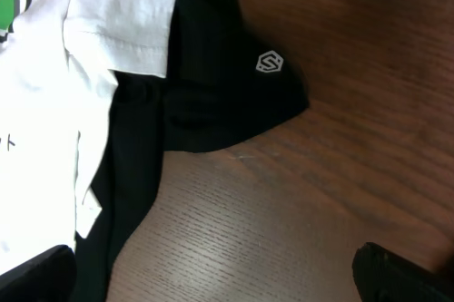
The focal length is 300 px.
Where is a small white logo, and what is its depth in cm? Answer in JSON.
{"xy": [271, 61], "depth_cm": 20.6}
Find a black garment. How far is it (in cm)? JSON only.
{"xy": [196, 111], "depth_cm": 21.1}
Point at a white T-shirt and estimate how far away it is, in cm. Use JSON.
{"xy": [20, 83], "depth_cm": 21.8}
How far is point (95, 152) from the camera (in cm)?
22.4
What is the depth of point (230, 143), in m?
0.218
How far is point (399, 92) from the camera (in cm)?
20.3
